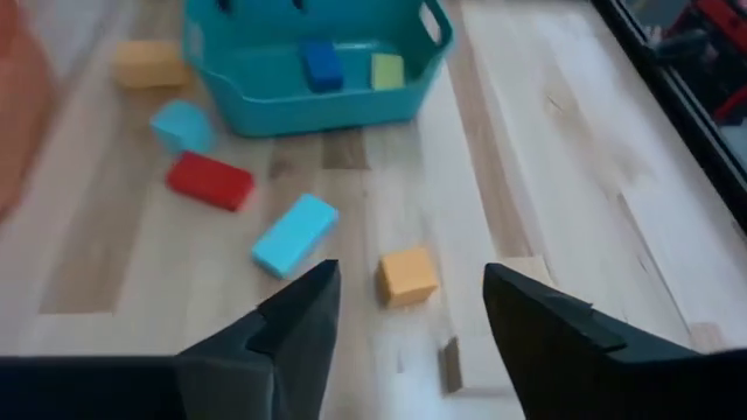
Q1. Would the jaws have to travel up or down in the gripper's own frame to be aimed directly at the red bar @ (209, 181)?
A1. Down.

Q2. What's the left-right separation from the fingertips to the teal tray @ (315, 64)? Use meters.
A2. Left by 0.072 m.

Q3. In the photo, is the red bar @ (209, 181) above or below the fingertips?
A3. Above.

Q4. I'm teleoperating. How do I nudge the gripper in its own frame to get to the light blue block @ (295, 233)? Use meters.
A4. Left by 0.069 m; down by 0.051 m; forward by 0.145 m.

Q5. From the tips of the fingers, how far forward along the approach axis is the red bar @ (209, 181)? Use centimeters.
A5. 17.5 cm.

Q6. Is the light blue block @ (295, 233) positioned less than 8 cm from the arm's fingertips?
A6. No.

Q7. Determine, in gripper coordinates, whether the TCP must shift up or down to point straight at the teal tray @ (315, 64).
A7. Up.

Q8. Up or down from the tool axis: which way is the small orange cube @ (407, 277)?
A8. Down.

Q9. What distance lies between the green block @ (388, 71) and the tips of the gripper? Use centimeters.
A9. 30.1 cm.

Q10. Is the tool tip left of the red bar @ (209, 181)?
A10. No.

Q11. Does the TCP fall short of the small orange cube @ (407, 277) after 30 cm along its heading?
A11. No.

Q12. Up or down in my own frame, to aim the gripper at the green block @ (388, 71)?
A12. Up.

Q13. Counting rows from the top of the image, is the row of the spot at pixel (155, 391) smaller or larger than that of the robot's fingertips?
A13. Larger.

